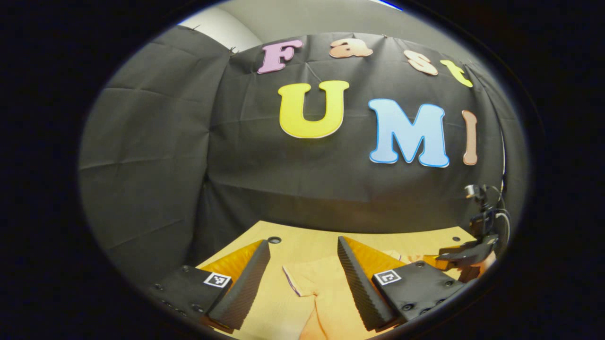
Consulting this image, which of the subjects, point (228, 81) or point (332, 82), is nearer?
point (332, 82)

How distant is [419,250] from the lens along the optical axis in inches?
16.21

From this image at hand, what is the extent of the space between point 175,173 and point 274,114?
702 millimetres

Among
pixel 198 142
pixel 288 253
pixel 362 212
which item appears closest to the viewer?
pixel 288 253

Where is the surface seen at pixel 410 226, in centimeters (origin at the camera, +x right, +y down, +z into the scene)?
(53.6, 29.2, 57.4)

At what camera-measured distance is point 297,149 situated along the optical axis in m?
0.692

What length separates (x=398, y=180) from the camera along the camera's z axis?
22.33 inches

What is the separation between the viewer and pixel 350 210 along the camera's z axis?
0.642m

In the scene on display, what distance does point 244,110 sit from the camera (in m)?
0.778

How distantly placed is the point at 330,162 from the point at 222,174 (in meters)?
0.628

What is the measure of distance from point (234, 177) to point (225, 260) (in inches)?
30.76

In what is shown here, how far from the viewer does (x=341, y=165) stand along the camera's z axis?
64.5 cm

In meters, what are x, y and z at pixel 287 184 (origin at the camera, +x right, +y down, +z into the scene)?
(-0.071, 0.054, 0.711)

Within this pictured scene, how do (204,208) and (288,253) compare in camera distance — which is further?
(204,208)

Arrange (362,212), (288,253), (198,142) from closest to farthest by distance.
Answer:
(288,253) → (362,212) → (198,142)

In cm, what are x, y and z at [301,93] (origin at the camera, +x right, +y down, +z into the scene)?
(-0.4, -47.3, 67.5)

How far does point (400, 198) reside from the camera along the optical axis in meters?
0.575

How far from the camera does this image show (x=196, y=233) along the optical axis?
76.7 centimetres

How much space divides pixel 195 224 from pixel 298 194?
2.461ft

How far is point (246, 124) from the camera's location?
77.2 cm

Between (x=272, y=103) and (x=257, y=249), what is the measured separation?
81.4 cm

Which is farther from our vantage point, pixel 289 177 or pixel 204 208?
pixel 204 208

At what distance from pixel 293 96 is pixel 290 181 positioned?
19.69 inches
